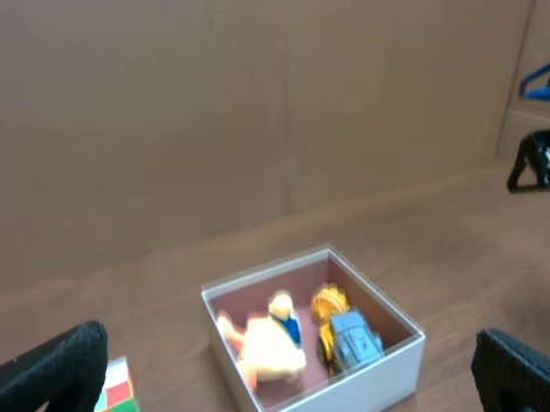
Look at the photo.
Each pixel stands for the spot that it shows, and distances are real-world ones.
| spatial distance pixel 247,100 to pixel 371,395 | 503 mm |
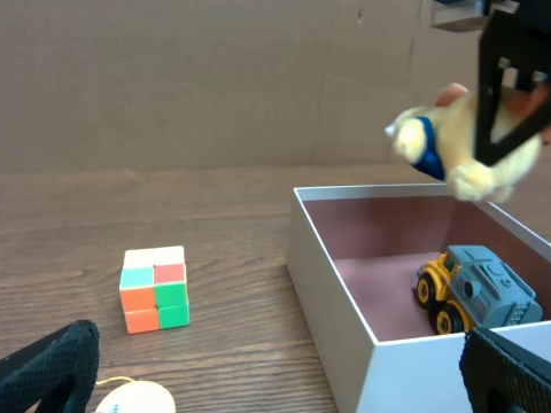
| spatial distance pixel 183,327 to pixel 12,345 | 130 mm |
